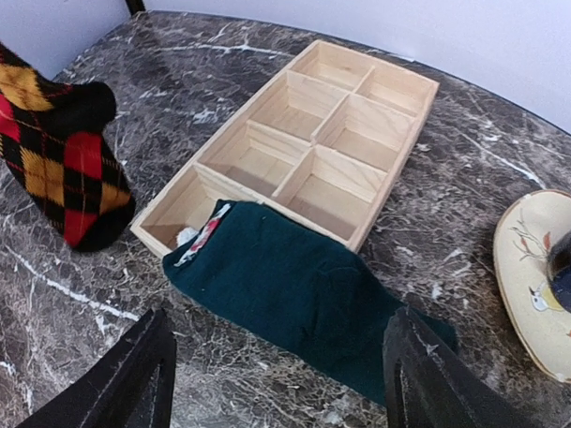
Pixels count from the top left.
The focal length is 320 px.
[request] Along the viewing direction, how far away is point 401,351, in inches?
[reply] approximately 2.7 in
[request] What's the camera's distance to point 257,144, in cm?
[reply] approximately 32.6 cm
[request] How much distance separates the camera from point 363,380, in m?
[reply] approximately 0.218 m
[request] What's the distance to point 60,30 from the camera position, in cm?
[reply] approximately 47.5 cm
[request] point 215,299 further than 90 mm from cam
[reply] yes
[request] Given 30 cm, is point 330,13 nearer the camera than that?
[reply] no
